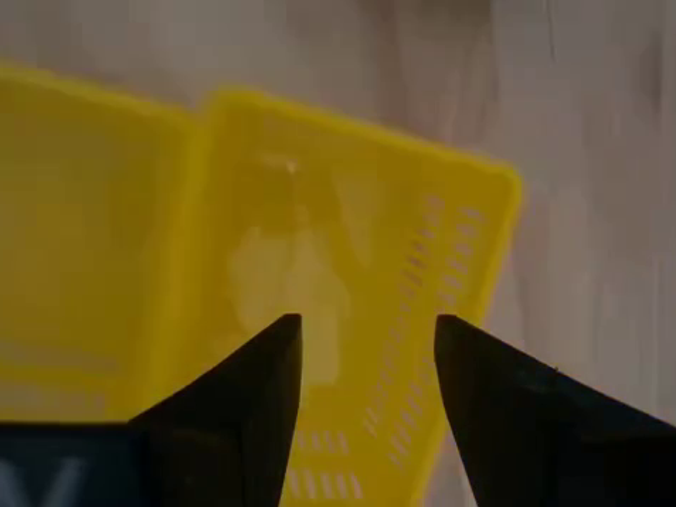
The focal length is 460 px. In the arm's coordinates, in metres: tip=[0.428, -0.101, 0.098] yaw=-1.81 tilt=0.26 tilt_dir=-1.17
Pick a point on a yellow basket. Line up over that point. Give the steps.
Yellow basket: pixel (349, 221)
Where the gripper would land: (310, 259)
Gap right in the picture ≈ 0.018 m
Gap up in the picture ≈ 0.017 m
Picture right, in the arm's axes = (cos(yaw), sin(yaw)) = (cos(-1.81), sin(-1.81)) = (-0.237, -0.972)
Picture up, in the arm's axes = (-sin(yaw), cos(yaw)) = (0.972, -0.237)
Move = gap right · picture right + gap up · picture up = 0.018 · (-0.237, -0.972) + 0.017 · (0.972, -0.237) = (0.012, -0.022) m
New position = tip + move = (0.428, -0.101) + (0.012, -0.022) = (0.440, -0.123) m
Distance to move = √(0.012² + (-0.022)²) = 0.025 m
Already lined up (within 0.02 m)? 0.025 ≥ 0.02, so no
